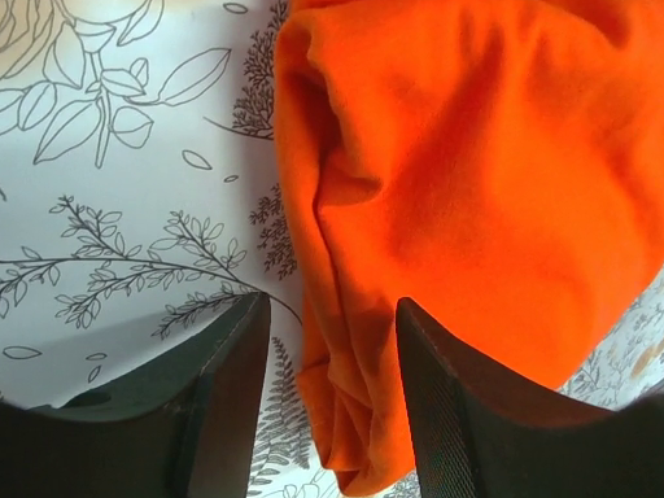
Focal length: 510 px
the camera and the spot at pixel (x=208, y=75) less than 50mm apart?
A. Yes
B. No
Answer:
B. No
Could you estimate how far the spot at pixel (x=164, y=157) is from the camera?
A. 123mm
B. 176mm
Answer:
A. 123mm
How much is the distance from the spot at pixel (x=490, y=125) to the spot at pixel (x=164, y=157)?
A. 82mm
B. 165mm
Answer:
A. 82mm
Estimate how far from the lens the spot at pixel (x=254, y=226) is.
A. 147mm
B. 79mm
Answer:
A. 147mm
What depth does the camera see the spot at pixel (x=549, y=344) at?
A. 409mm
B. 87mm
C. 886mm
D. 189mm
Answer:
D. 189mm
